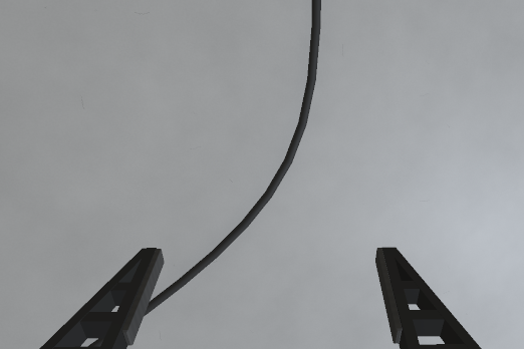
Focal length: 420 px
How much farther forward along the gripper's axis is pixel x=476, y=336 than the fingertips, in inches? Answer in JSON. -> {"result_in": 4.3}
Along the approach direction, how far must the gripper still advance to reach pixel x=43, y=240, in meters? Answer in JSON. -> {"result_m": 0.077}
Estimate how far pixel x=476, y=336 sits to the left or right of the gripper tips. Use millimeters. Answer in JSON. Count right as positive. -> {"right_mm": 153}
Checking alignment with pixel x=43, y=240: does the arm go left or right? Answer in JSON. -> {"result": "left"}
